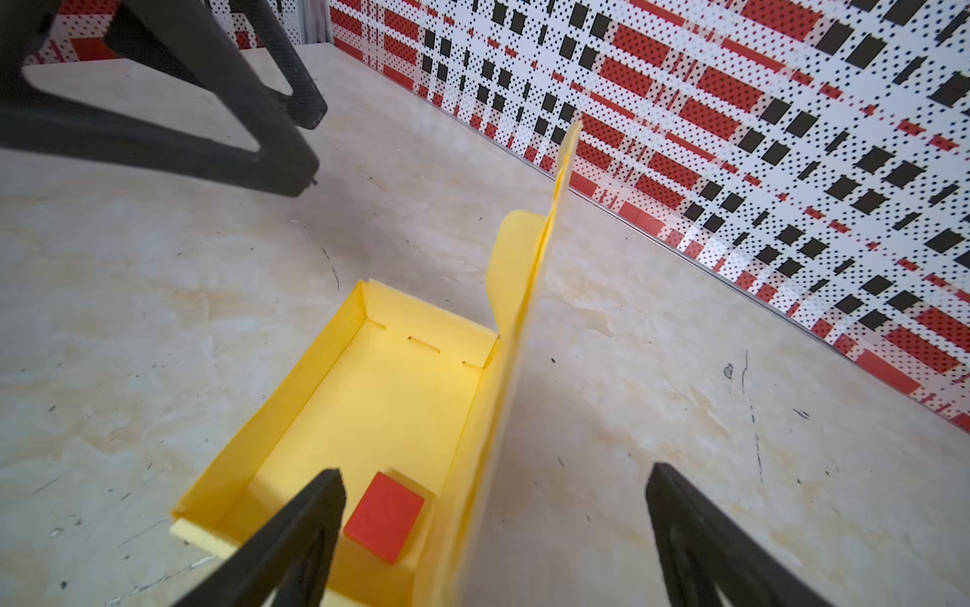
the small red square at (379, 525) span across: 3.0 centimeters.
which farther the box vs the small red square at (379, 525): The box.
